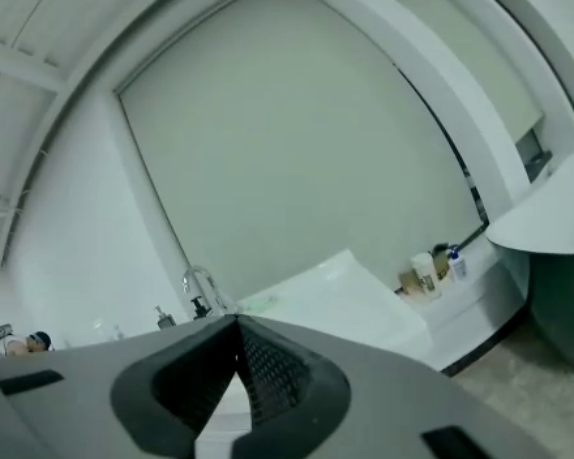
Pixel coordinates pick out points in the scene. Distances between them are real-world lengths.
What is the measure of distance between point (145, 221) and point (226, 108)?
29.66 inches

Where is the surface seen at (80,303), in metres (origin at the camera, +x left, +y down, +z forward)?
(1.480, 0.590, 0.916)

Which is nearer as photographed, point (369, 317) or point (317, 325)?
point (369, 317)

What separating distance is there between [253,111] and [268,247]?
70.9cm

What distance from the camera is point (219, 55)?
903 mm

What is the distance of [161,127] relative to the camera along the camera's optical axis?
3.170ft

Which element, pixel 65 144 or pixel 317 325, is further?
pixel 65 144

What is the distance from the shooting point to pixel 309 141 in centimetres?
91.9

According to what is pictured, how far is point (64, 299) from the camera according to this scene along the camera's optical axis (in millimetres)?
934

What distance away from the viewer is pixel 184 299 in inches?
34.06

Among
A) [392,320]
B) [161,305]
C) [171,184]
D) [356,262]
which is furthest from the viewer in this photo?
[171,184]

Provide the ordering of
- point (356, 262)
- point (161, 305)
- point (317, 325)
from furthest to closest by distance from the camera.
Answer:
point (161, 305) → point (356, 262) → point (317, 325)

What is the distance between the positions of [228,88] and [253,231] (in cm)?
82.0

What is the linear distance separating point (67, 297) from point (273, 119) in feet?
6.620

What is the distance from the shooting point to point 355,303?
0.435m

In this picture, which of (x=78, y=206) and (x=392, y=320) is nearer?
(x=392, y=320)

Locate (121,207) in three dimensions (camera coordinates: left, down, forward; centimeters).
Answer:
(88.6, -11.2, 82.9)

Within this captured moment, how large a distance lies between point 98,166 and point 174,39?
105.9 centimetres

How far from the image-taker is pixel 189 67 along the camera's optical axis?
0.922 meters

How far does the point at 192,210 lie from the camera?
98.4 cm

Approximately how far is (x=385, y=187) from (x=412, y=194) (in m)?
0.146

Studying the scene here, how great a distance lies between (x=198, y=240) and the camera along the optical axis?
99.2 cm

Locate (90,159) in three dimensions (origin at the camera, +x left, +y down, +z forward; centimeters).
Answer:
(125.0, -45.7, 83.7)
